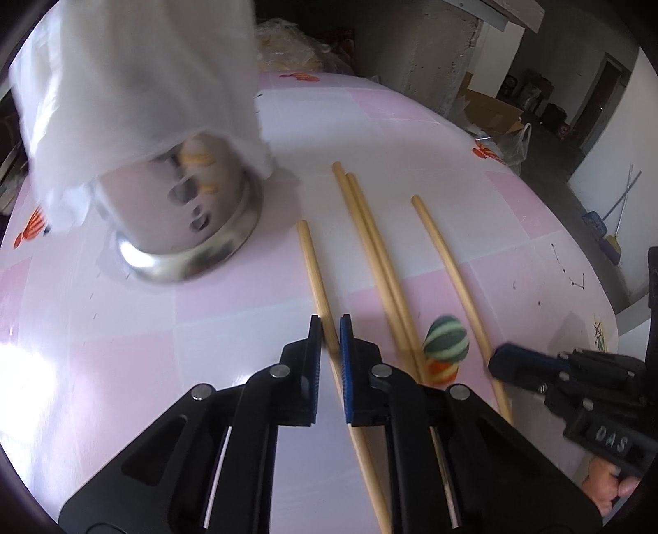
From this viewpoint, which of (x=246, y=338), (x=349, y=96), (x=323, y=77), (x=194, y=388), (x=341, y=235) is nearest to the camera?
(x=194, y=388)

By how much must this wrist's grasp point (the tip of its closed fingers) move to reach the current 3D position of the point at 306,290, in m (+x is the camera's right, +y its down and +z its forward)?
(-0.013, -0.018, 0.011)

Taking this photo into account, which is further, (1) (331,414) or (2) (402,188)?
(2) (402,188)

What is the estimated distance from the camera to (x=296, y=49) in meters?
0.310

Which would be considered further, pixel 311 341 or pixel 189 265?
pixel 189 265

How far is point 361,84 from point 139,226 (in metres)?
0.369

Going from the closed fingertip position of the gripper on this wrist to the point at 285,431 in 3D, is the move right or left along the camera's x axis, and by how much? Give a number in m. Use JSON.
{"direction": "left", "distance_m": 0.022}

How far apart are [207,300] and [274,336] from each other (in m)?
0.044

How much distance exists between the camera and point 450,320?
5.58 inches

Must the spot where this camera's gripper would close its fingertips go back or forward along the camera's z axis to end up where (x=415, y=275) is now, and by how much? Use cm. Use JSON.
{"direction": "forward", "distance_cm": 2.5}

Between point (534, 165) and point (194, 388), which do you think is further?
point (534, 165)

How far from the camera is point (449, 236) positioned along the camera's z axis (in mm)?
177

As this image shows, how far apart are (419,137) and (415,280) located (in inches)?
7.27

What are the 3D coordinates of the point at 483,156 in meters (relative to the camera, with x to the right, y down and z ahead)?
(0.194, -0.132, 0.257)

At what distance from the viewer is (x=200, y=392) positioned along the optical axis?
0.065m

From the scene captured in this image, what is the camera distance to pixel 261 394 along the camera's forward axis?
0.221 ft

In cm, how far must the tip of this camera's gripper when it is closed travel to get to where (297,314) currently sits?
1.9

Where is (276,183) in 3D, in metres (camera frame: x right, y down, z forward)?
(-0.041, -0.059, 0.182)

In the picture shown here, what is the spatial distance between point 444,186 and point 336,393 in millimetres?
192

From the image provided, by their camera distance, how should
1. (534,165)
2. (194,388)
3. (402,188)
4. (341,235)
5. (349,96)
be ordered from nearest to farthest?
(194,388) → (341,235) → (402,188) → (349,96) → (534,165)

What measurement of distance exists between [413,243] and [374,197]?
47 mm

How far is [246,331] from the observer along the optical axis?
0.125 metres

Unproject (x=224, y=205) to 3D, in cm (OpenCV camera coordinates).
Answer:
(-6.1, -3.2, 13.4)

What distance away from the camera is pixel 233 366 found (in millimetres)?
115

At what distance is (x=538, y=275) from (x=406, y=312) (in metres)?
0.150

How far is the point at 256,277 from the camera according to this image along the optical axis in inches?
5.58

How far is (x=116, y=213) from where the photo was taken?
0.295ft
